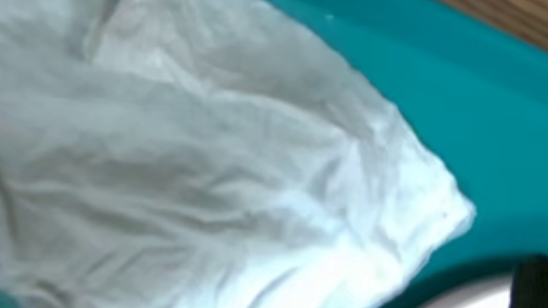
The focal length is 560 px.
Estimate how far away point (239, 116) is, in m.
0.180
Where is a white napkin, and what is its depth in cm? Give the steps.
Position in the image: (203, 200)
Opposite edges: (1, 286), (275, 9)
Apparent span = sqrt((275 - 1)**2 + (286 - 9)**2) = 390 px
Real span ~ 12.7 cm
Depth = focal length * real span / apparent span = 560 * 12.7 / 390 = 18.2 cm
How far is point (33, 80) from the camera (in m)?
0.172
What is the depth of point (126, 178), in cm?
18.1
